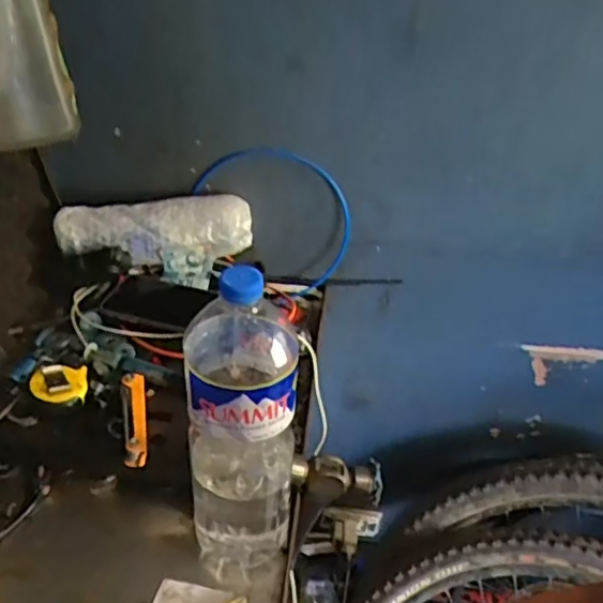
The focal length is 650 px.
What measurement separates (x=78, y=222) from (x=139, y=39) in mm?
239

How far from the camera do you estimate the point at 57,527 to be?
0.64 metres

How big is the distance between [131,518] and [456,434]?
0.64 meters

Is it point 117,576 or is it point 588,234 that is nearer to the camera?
point 117,576

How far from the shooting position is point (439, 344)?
3.356 feet

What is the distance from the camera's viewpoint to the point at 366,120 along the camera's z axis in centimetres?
82.9

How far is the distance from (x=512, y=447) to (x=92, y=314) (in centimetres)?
74.8

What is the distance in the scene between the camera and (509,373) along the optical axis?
1.03 metres

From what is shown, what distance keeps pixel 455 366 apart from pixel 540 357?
5.08 inches

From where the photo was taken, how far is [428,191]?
96.3 centimetres

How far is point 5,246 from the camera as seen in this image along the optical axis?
77.7 centimetres

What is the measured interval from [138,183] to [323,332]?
362 mm

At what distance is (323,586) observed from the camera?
120.8 centimetres

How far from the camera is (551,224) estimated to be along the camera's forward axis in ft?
2.96

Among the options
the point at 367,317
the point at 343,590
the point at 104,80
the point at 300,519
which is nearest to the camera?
the point at 300,519

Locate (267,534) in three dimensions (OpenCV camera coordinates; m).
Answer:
(-0.032, 0.220, 0.614)

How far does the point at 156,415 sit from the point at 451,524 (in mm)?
585

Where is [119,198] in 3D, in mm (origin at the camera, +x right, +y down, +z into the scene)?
(-272, -154, 969)

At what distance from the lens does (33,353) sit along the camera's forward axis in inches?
29.27

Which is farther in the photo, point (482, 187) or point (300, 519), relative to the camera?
point (482, 187)

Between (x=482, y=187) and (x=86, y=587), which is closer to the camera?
(x=86, y=587)

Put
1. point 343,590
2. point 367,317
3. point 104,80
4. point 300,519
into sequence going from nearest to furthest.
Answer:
point 300,519
point 104,80
point 367,317
point 343,590

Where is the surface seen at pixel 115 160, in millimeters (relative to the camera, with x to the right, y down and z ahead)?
(-268, -203, 932)
